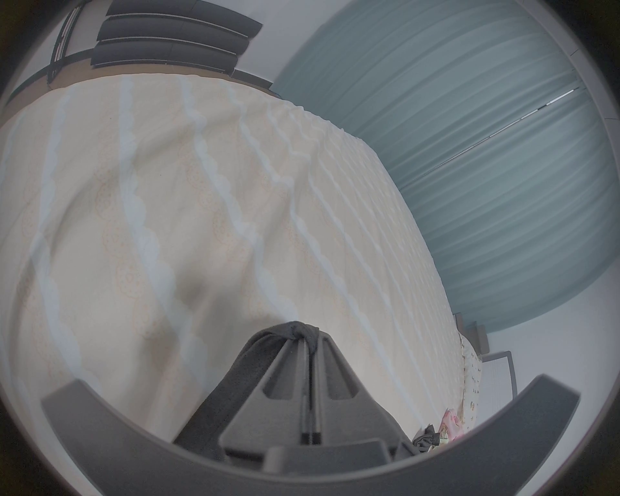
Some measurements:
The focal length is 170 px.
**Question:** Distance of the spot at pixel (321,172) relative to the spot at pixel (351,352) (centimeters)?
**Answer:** 26.8

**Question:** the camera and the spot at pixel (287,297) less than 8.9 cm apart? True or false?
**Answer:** False.

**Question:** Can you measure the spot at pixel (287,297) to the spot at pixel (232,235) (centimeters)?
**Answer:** 6.8

